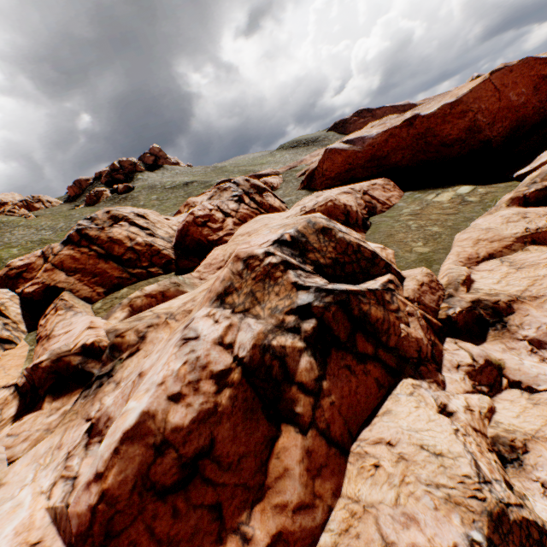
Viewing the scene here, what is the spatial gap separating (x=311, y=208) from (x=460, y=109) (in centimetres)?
2354

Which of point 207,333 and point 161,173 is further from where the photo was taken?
point 161,173

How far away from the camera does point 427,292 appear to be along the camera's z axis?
1288 centimetres

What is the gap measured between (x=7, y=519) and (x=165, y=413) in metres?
7.05

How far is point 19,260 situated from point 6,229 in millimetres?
37202

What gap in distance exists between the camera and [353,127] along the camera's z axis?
77.1 metres

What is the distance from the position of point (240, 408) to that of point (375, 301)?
20.4 ft

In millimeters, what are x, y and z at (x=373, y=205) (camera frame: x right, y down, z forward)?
(10433, -7119, 28656)

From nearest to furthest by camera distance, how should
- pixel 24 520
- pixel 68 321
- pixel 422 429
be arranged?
pixel 422 429 → pixel 24 520 → pixel 68 321

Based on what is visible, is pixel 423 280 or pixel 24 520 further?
pixel 423 280

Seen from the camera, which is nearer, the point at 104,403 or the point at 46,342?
the point at 104,403

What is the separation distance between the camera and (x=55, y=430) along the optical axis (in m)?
12.9

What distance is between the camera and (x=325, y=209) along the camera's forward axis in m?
24.7

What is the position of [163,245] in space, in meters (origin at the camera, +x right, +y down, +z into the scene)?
(-11.68, -2.95, 29.08)

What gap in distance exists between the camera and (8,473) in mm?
11148

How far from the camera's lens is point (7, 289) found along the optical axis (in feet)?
83.3

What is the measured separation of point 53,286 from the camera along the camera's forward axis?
81.7 ft

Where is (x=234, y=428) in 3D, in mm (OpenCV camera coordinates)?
(-1095, 4369, 7703)

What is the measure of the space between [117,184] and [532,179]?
264 ft

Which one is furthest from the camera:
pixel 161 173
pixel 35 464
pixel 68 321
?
pixel 161 173

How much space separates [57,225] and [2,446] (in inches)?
2205

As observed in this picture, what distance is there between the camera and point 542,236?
15227mm

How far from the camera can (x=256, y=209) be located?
32.5 meters
